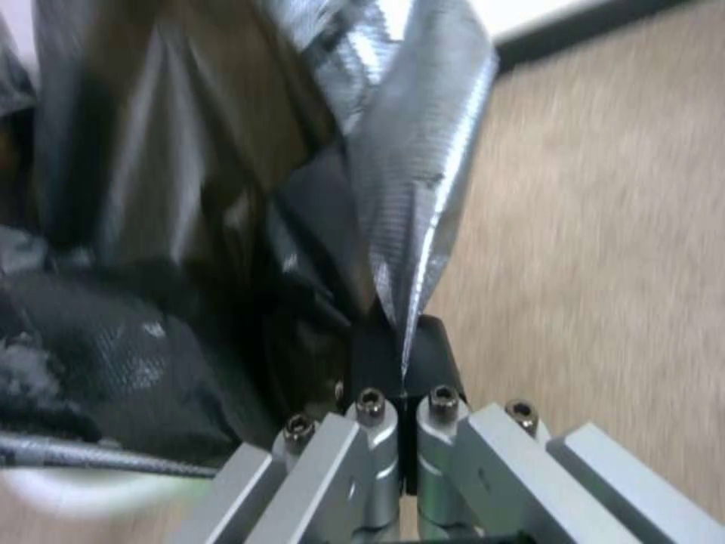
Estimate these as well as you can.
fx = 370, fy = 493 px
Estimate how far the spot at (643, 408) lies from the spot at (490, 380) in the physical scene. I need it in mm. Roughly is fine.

about 137 mm

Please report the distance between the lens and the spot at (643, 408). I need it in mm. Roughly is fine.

about 339 mm

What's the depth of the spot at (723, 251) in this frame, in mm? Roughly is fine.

about 377 mm

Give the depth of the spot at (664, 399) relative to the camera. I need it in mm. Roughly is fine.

about 338 mm

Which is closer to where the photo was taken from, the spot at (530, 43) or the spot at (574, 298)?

the spot at (574, 298)

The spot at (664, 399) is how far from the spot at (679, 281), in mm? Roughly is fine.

about 105 mm

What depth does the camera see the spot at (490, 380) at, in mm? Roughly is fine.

about 386 mm

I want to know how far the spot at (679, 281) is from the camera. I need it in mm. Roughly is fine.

about 380 mm

